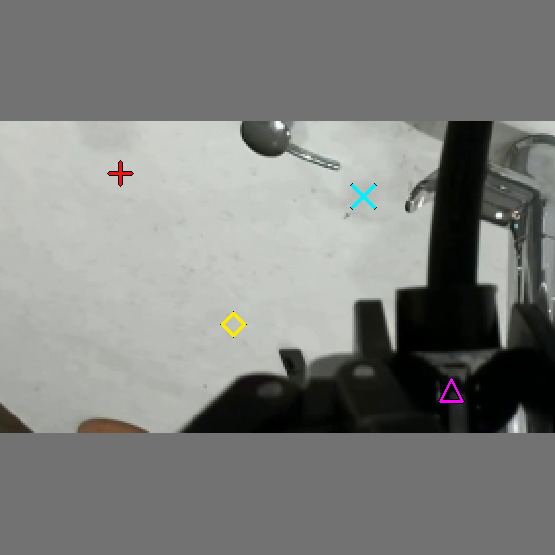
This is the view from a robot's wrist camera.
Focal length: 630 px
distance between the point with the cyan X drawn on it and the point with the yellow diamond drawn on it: 10.7 inches
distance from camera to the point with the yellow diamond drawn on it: 30.5 inches
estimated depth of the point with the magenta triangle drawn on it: 5.7 inches
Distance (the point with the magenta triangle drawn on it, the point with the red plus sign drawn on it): 22.0 inches
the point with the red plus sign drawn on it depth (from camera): 25.6 inches
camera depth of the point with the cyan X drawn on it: 22.7 inches
